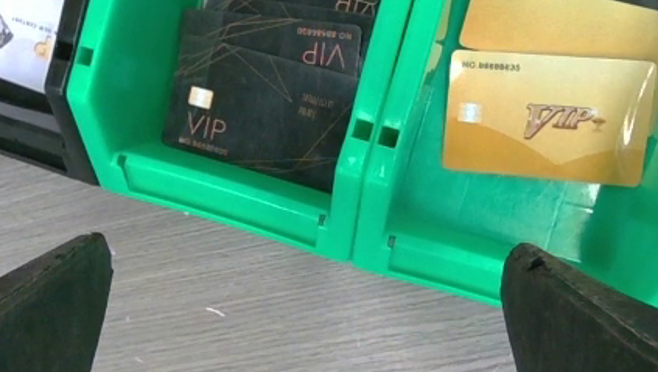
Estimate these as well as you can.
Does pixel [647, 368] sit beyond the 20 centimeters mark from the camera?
no
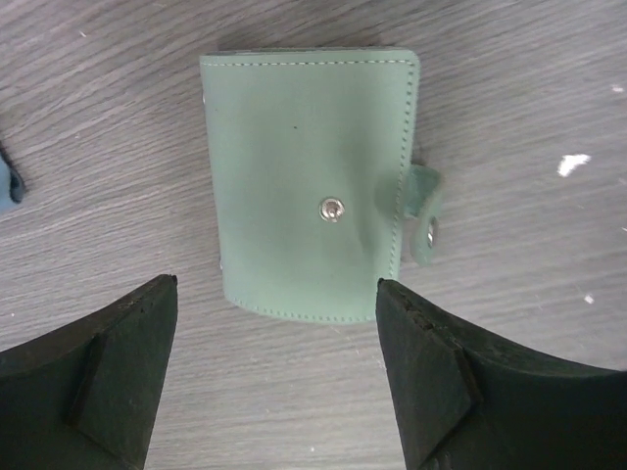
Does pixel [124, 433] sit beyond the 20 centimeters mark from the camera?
no
